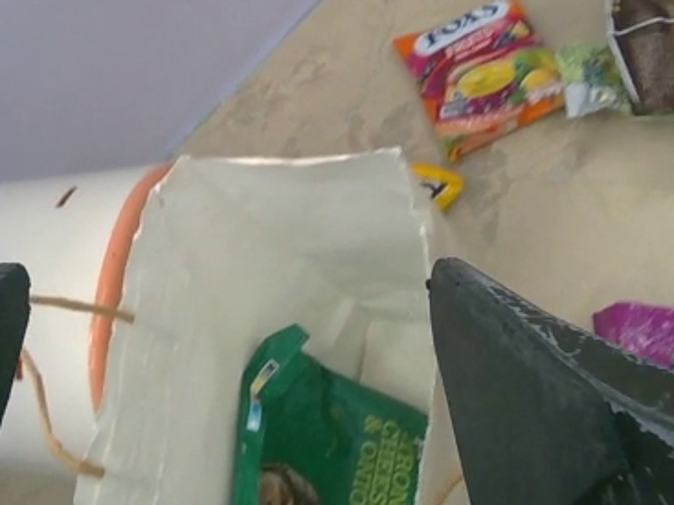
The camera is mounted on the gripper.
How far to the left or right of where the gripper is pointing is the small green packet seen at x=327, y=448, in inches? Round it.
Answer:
Right by 2 in.
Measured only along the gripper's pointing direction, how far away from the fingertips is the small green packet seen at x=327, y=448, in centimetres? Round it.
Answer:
10 cm.
